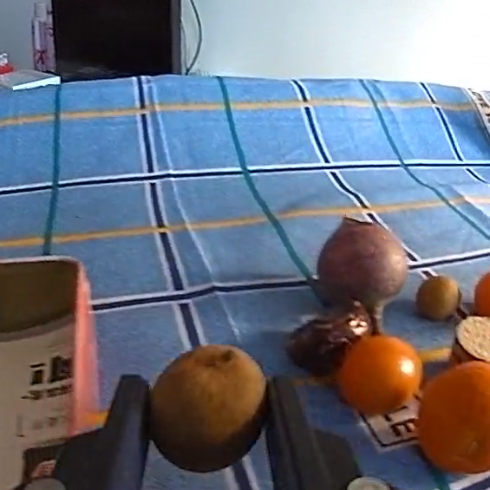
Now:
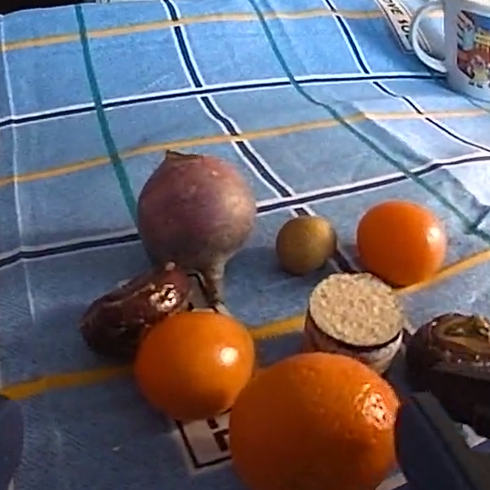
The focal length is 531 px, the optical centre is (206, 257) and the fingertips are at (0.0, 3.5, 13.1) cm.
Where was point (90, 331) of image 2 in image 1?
[301, 348]
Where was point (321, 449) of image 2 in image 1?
[485, 424]
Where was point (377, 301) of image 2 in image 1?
out of view
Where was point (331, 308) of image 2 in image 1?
[472, 339]
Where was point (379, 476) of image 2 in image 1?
out of view
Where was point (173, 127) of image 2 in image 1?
[313, 196]
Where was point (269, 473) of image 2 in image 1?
[449, 445]
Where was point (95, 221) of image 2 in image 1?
[268, 268]
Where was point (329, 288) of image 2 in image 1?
[469, 325]
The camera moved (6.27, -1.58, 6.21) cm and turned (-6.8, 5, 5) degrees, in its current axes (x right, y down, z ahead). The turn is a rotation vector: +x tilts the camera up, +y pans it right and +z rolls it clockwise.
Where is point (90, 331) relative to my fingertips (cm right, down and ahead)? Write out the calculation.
Match in image 1: (301, 348)
Lens distortion: small
Corrected for the turn = (301, 348) rotated by (6.8, -5, -5) degrees = (258, 277)
Parallax in x = 258 - 90 = 168 px
Pixels from centre = 258 - 206 = 52 px
Depth = (focal length * move right - pixels from centre * move ahead) / parallax = (531 * 6.27 - 52 * 6.21) / 168 = (3329.37 - 322.92) / 168 = 3006.45 / 168 = 17.9 cm
Right of the camera = (x - centre x) * depth / focal length = (90 - 206) * 17.9 / 531 = -3.9 cm
Down from the camera = (y - centre y) * depth / focal length = (331 - 257) * 17.9 / 531 = 2.5 cm
Offset = (right, down, depth) - fingertips = (-3.9, 2.5, 17.9) - (0.0, 3.5, 13.1) = (-3.9, -1.0, 4.8) cm
Would closing now pinch that exact spot? no
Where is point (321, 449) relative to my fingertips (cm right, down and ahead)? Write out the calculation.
Match in image 1: (485, 424)
Lens distortion: too large to triangulate
Depth ≈ 12.0 cm
Right of the camera ≈ 2.8 cm
Down from the camera ≈ 4.6 cm
Offset = (right, down, depth) - fingertips = (2.8, 4.6, 12.0) - (0.0, 3.5, 13.1) = (2.8, 1.1, -1.1) cm
Would closing now pinch that exact spot? maybe
